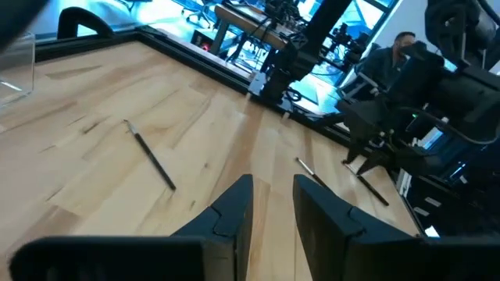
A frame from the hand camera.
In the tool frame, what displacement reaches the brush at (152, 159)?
left by 140 millimetres, down by 77 millimetres, forward by 204 millimetres
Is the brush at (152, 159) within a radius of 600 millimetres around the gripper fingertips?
yes
